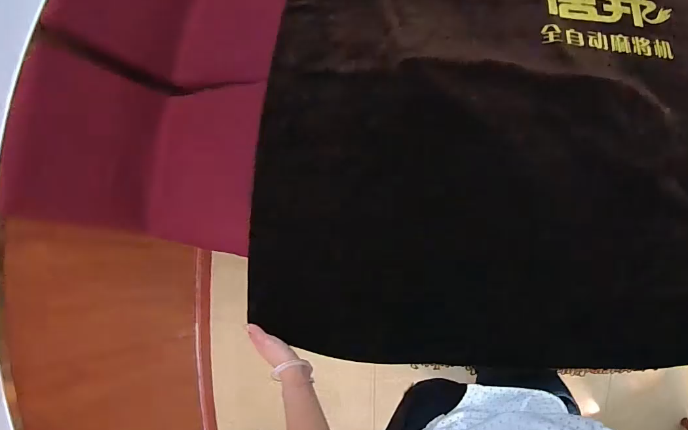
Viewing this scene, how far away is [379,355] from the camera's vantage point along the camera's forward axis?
0.545 metres

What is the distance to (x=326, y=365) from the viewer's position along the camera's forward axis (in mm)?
1463

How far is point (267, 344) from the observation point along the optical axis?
554 mm

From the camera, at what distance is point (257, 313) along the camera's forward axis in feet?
1.931

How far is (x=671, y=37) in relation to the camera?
40.4 centimetres

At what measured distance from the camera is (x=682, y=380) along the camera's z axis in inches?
36.85

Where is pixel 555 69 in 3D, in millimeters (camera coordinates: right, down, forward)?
(275, -198, 460)

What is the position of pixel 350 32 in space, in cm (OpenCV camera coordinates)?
(0.0, -27.4, 56.5)

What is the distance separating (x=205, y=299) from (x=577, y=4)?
5.114 ft

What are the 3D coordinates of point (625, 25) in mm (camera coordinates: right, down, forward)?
(399, -286, 437)

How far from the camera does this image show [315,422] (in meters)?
0.456

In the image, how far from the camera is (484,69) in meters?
0.492

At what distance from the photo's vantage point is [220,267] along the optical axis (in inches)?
62.76
